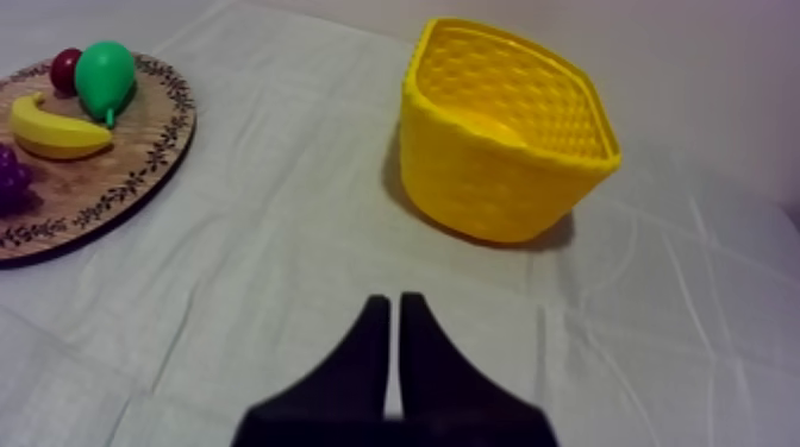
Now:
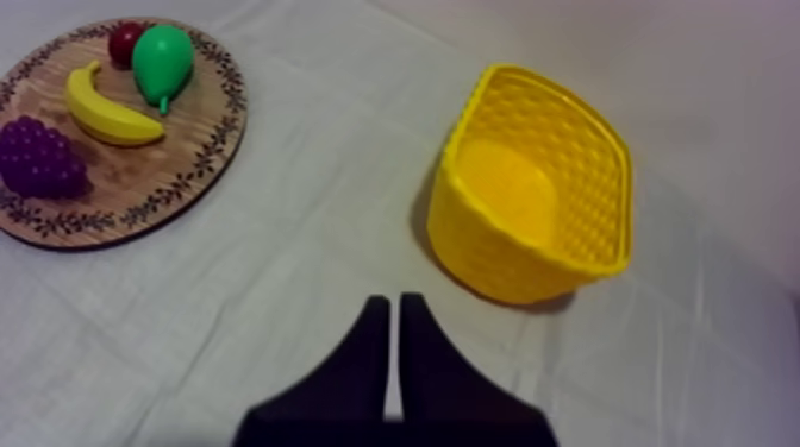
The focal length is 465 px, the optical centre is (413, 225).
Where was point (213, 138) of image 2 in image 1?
[164, 136]
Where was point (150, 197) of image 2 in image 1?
[103, 197]
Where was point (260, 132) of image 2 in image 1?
[211, 128]
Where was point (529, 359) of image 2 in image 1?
[547, 296]
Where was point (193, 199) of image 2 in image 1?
[148, 191]
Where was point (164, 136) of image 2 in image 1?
[113, 144]
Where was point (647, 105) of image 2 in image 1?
[590, 51]
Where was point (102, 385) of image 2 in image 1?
[64, 399]
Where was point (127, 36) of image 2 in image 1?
[68, 61]
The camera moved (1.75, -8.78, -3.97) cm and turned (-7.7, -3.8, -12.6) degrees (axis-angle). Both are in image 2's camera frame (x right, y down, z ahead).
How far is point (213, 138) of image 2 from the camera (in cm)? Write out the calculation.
Same point in image 1: (164, 136)
Lens distortion: too large to triangulate
Depth by eye ≈ 39.5 cm
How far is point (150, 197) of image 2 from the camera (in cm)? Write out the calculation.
Same point in image 1: (103, 197)
Lens distortion: too large to triangulate
Depth by eye ≈ 34.4 cm
